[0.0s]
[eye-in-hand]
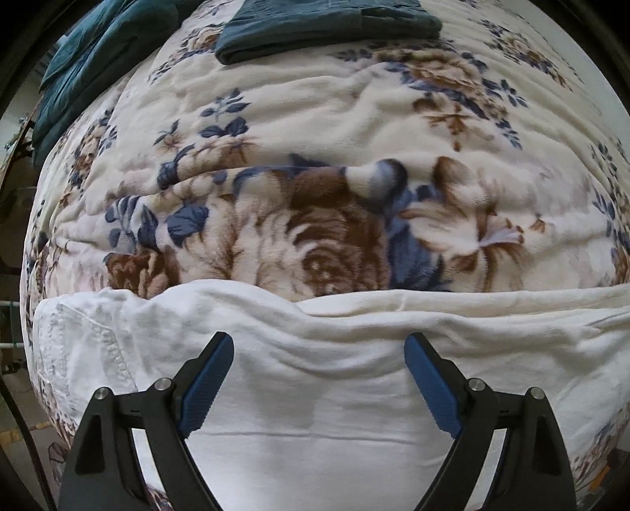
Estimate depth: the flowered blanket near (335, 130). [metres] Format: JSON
{"answer_m": 0.20}
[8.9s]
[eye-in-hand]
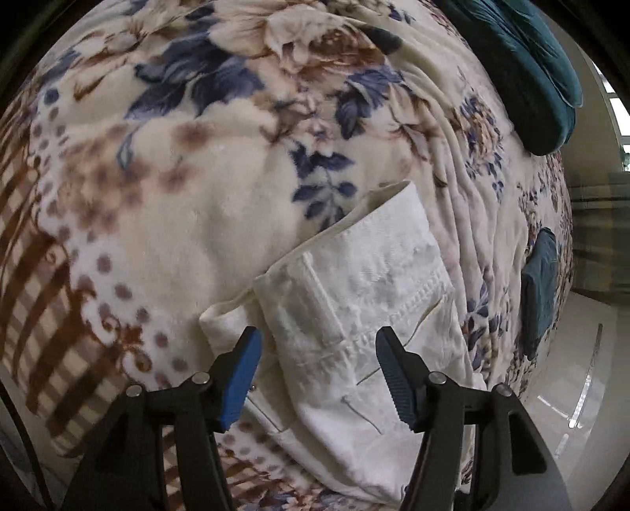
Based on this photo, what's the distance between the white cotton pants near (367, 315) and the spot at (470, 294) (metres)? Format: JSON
{"answer_m": 0.19}
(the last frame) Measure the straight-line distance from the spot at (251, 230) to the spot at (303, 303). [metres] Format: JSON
{"answer_m": 0.05}
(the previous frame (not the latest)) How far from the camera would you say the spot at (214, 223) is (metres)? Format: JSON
{"answer_m": 0.18}
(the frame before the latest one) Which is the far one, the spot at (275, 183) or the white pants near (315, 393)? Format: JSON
{"answer": "spot at (275, 183)"}
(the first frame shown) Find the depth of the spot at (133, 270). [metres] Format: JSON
{"answer_m": 0.18}
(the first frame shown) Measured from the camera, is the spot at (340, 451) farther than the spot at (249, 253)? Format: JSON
{"answer": false}
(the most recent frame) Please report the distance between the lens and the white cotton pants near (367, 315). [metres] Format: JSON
{"answer_m": 0.15}
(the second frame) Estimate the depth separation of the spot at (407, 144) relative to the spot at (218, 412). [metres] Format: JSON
{"answer_m": 0.13}
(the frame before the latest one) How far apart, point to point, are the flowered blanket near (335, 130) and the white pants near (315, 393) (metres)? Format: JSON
{"answer_m": 0.21}
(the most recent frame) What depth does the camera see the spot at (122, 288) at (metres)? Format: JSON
{"answer_m": 0.10}
